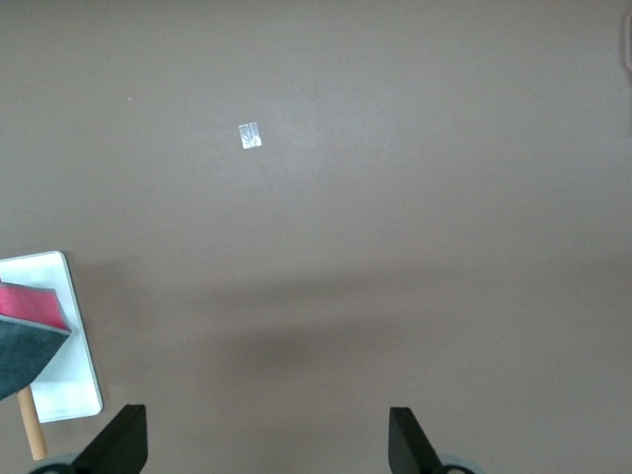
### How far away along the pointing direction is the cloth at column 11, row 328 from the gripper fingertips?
294 millimetres

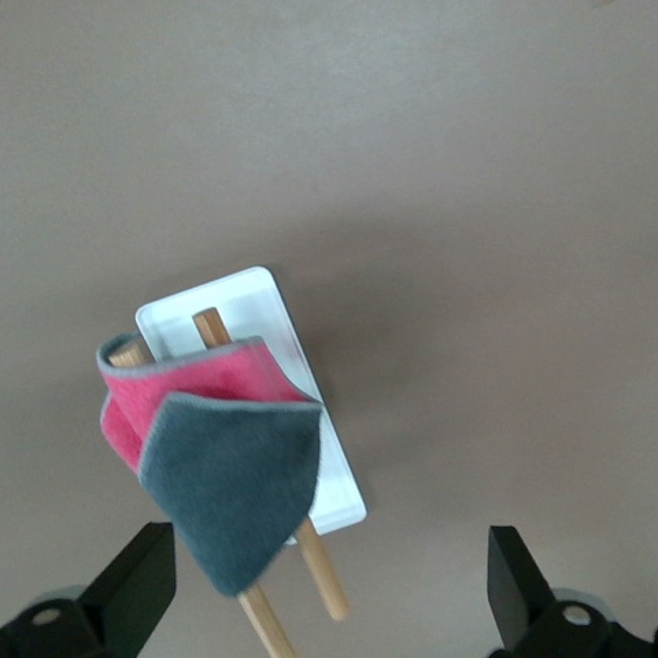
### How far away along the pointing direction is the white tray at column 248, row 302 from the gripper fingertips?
240 millimetres

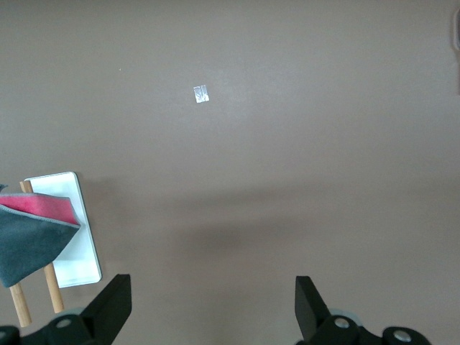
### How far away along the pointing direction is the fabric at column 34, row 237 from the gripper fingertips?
289 millimetres

